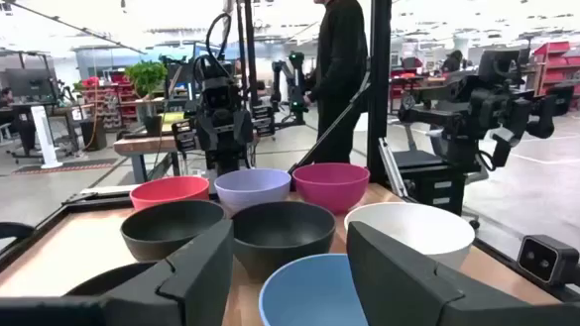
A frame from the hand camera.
[request] which direction does the light blue bowl at (311, 313) need to be dragged to reach the white bowl at (430, 229), right or left?
(A) right
(B) left
[reply] (A) right
[request] Which way does the white bowl at (430, 229) have to go in the picture to reach the light blue bowl at (311, 313)? Up or down?
(A) down
(B) up
[reply] (A) down
